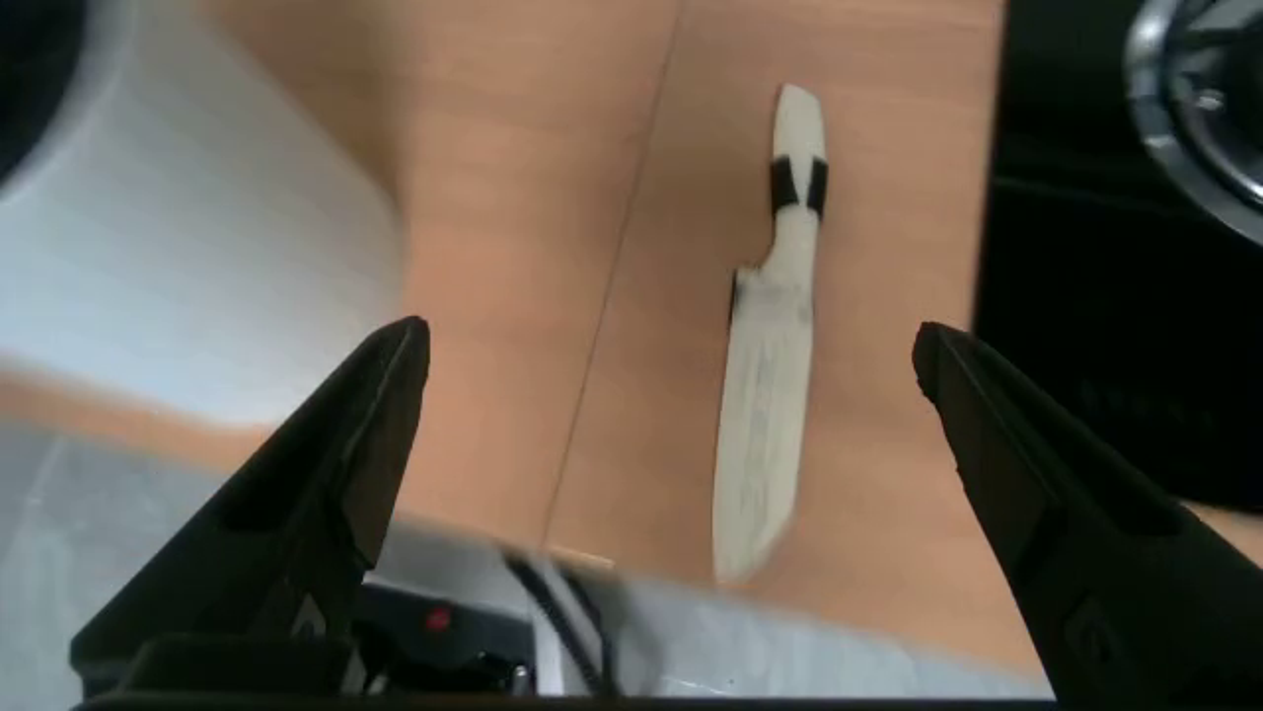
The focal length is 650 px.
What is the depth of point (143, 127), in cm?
20.9
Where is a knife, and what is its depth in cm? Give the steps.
Location: (776, 356)
Edges: (744, 578), (799, 87)
Apparent span = sqrt((799 - 744)**2 + (578 - 87)**2) = 494 px
Physical span ~ 28.3 cm
Distance from the camera = focal length * physical span / apparent span = 650 * 28.3 / 494 = 37.2 cm
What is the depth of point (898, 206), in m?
0.383
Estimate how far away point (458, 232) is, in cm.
39.4
